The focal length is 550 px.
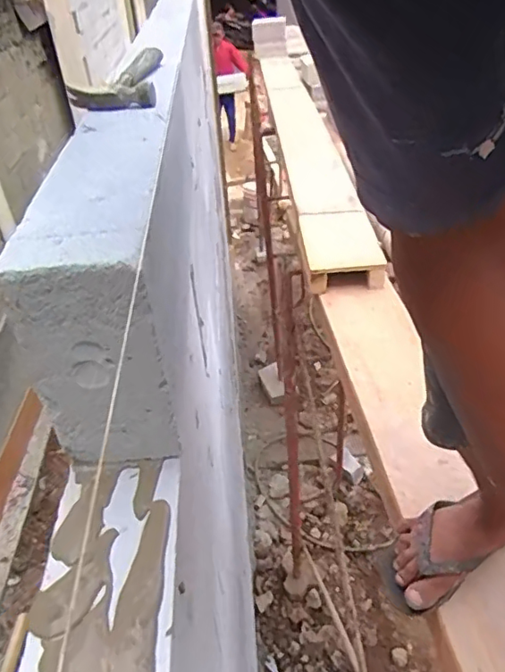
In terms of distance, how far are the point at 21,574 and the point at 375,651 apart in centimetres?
157.1

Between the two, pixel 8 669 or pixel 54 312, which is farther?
pixel 8 669

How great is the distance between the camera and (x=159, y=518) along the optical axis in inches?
17.07

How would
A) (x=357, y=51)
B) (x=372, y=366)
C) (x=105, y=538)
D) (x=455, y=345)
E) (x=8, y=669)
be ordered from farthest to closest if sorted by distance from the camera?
(x=8, y=669) > (x=372, y=366) > (x=105, y=538) > (x=455, y=345) > (x=357, y=51)

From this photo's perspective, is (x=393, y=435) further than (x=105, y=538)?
Yes

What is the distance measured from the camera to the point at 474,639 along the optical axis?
67.8 centimetres

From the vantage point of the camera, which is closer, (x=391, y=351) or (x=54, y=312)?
(x=54, y=312)

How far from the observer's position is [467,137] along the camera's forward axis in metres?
0.224

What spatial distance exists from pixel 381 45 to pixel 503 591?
2.381ft

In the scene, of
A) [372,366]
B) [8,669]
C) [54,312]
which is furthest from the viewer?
[8,669]

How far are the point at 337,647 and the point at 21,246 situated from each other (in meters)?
2.199

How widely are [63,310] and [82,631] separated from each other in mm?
216

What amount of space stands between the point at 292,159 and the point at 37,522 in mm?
2064

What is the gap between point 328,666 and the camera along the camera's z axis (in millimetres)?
2060

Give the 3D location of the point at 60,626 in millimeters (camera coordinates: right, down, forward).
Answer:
(-129, 195, 365)

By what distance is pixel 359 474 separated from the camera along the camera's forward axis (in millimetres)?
2759

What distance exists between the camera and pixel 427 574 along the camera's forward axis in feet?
2.327

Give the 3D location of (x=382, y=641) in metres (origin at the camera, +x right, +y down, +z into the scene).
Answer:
(0.500, 1.172, 2.110)

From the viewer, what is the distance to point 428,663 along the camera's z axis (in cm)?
204.3

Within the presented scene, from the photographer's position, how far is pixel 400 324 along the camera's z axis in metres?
1.149

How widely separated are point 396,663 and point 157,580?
80.74 inches

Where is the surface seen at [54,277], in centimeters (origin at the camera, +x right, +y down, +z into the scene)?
(-13.0, -3.8, 35.9)

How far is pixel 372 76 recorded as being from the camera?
0.709ft
